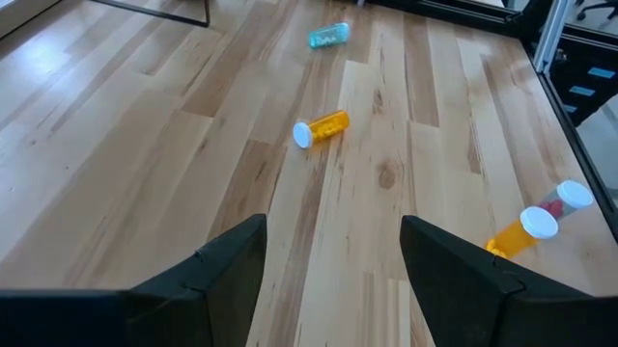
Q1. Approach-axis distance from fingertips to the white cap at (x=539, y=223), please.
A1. About 125 mm.

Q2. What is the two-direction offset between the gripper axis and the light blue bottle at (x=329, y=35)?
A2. Right: 16 mm; up: 94 mm.

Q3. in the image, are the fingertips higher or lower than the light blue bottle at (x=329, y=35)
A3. Lower.

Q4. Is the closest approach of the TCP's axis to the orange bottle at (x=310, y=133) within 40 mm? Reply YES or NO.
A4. YES.

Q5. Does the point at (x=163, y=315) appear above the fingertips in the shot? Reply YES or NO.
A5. NO.

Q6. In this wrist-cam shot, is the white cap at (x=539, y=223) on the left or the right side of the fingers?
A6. Right.

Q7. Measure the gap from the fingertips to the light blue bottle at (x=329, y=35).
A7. About 421 mm.

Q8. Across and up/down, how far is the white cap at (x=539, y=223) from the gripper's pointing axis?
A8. Right: 172 mm; down: 65 mm.

